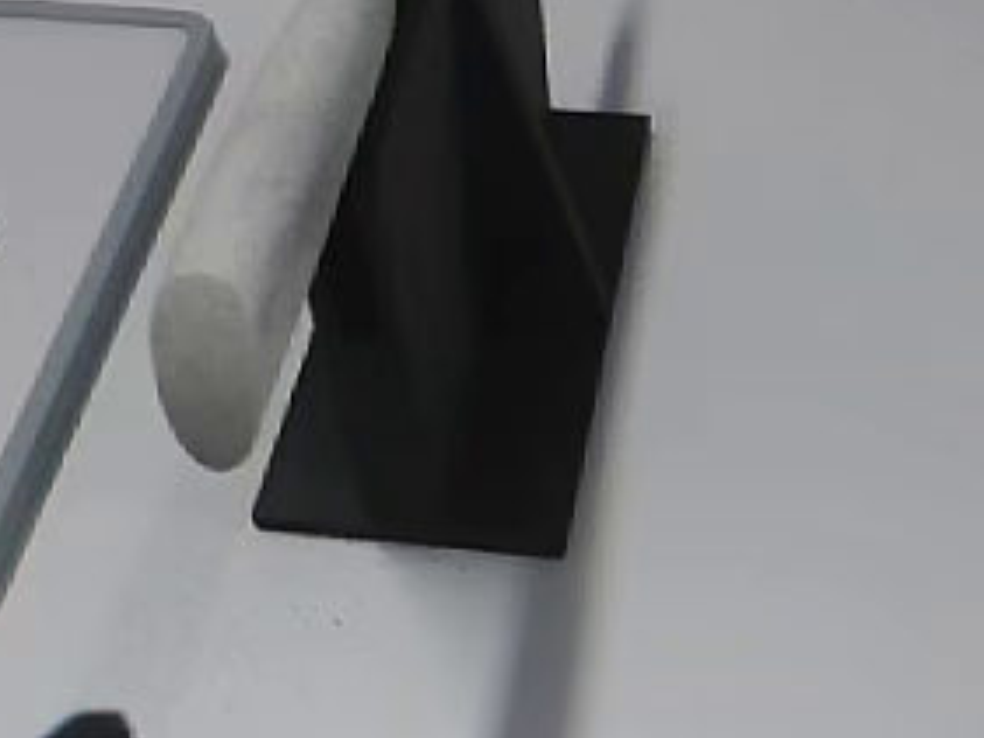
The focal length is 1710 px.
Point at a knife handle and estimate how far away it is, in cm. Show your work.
Pixel: (264, 197)
Endpoints: (209, 159), (338, 202)
Apparent span = sqrt((338 - 209)^2 + (202 - 159)^2) = 136 px
Actual span ≈ 2.4 cm
Depth = focal length * actual span / apparent span = 1710 * 2.4 / 136 = 30.2 cm
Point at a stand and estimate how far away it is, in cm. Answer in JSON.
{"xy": [470, 232], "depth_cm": 41.6}
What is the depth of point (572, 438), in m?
0.433
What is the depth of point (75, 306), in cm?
46.5
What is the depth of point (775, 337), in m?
0.454
